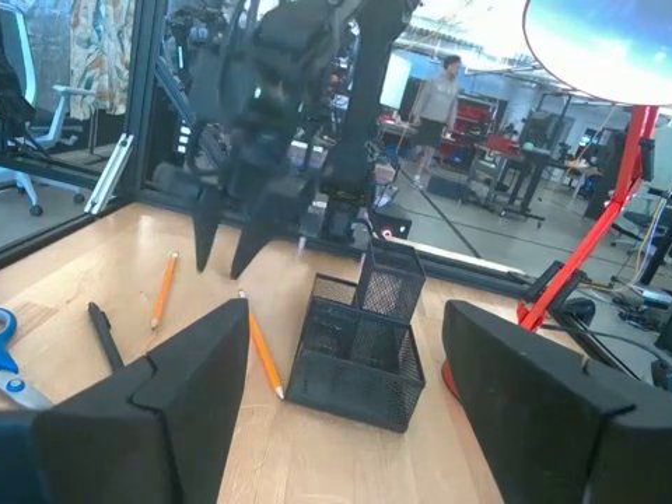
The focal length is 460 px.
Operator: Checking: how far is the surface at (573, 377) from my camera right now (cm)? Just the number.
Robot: 7.1
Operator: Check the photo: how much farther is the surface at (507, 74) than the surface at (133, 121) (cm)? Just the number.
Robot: 368.6
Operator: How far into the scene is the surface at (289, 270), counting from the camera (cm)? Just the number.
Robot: 66.8
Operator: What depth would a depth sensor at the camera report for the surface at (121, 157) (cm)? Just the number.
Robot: 72.3
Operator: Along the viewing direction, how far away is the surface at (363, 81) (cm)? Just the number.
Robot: 63.1
